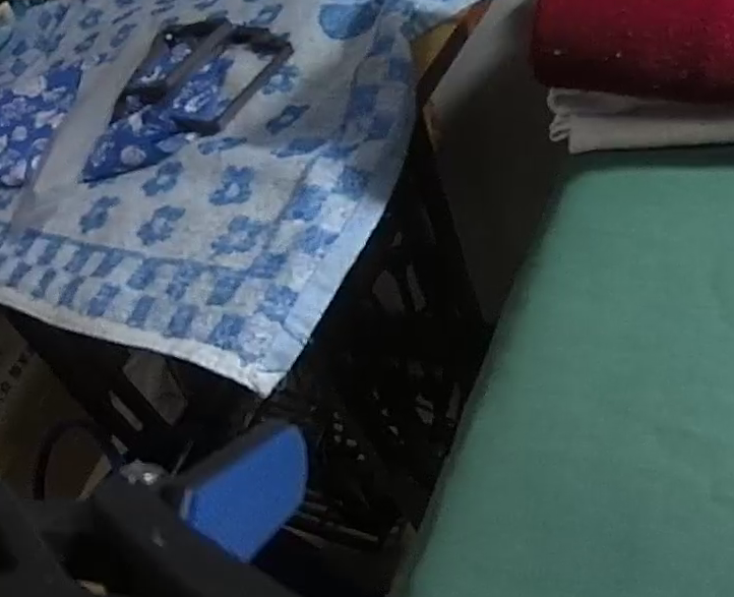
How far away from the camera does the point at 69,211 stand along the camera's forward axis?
0.52m

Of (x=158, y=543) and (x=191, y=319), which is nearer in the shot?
(x=158, y=543)

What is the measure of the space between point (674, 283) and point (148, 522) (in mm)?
265

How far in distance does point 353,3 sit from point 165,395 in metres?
0.82

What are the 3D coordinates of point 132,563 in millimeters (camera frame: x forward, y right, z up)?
(86, -30, -32)

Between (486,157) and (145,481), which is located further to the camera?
(486,157)

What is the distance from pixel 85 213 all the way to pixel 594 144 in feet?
1.13

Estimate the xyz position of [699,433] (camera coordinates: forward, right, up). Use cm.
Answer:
(25.6, 11.9, -5.1)

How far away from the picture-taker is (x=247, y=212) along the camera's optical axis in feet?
1.52

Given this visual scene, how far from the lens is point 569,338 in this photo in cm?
30.5

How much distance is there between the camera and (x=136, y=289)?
1.445 ft

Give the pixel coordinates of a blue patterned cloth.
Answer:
[178,140]

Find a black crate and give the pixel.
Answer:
(391, 323)

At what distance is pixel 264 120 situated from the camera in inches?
20.70

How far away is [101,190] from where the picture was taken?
52.2 centimetres

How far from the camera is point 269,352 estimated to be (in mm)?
389

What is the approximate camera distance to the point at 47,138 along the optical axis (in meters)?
0.60

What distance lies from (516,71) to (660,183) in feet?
1.28

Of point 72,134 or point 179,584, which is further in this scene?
point 72,134
